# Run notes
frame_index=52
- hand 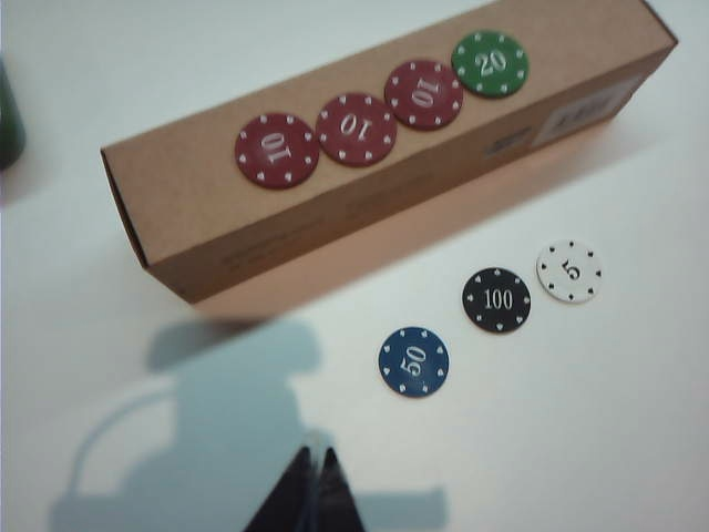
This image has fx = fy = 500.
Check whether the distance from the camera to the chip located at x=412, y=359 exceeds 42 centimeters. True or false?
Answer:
false
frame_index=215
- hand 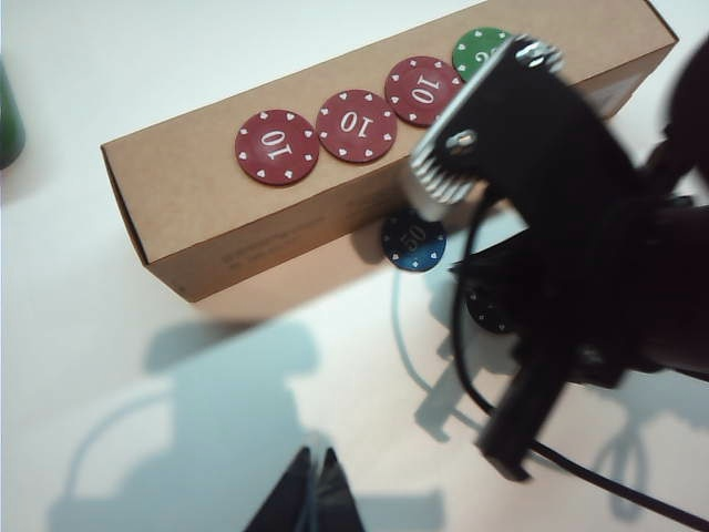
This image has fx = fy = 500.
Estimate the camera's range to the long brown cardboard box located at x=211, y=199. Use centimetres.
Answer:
about 22.7 centimeters
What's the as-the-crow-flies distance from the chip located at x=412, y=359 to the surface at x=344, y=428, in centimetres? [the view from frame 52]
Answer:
about 5.2 centimeters
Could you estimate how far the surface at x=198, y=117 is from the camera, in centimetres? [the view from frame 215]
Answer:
about 23.9 centimeters
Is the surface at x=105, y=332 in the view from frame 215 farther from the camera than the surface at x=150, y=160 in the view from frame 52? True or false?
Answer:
true
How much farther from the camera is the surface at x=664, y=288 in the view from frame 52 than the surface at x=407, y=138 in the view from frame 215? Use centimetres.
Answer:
5.5 centimeters
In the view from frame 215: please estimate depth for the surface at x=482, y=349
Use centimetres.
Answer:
about 28.3 centimeters
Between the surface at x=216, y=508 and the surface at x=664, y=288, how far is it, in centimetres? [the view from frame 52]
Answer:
about 27.7 centimeters
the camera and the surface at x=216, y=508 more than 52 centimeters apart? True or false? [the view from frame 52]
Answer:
false
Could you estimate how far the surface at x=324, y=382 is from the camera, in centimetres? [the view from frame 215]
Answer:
about 27.3 centimeters
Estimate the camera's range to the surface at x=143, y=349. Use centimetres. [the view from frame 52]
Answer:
about 27.3 centimeters
